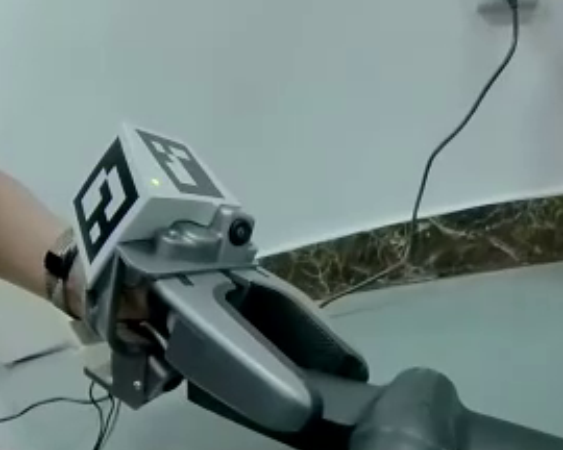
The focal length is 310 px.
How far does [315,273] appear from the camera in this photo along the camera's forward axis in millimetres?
541

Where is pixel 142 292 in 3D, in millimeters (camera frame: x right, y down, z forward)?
(-73, 32, 164)

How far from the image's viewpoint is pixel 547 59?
33.3cm

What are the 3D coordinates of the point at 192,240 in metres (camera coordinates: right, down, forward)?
(-0.050, 0.008, 0.186)

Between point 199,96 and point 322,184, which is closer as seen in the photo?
point 322,184

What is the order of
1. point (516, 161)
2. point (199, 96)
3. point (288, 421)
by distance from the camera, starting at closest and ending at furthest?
point (288, 421), point (516, 161), point (199, 96)

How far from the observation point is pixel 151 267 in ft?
0.527

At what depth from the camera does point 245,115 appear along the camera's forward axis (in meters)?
0.551

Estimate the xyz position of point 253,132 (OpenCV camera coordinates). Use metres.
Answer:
(-0.048, -0.152, 0.551)

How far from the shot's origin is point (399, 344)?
1.029 feet

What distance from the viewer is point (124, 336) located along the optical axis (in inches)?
6.97

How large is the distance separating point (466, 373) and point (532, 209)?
0.296 meters

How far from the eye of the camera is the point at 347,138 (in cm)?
48.3

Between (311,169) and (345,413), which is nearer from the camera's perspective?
(345,413)

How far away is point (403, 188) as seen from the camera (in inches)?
18.06

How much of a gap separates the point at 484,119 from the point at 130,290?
17.93 inches

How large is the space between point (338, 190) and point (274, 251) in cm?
15.8

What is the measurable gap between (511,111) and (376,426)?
459 mm

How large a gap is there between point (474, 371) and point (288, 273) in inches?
14.96

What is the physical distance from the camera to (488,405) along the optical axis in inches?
6.96

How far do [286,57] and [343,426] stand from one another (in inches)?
20.39

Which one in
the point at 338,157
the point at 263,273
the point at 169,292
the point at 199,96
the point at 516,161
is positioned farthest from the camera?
the point at 199,96

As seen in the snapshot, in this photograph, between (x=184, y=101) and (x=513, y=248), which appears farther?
(x=184, y=101)
